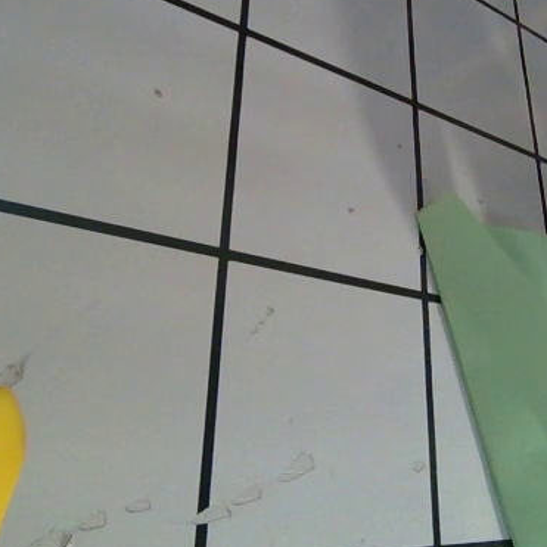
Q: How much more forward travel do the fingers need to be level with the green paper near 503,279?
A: About 14.7 centimetres, forward only.
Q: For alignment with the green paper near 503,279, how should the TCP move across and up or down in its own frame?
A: Go 8.7 centimetres right and 7.1 centimetres down.
